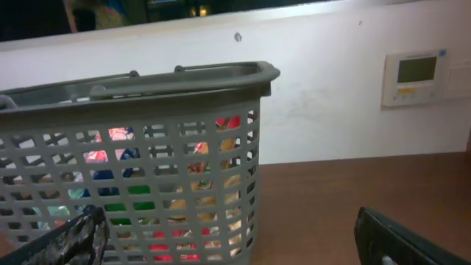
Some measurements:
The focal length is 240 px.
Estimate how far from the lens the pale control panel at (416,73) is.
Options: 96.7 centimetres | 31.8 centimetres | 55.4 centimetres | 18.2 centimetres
55.4 centimetres
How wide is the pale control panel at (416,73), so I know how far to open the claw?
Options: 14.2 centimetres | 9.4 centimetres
14.2 centimetres
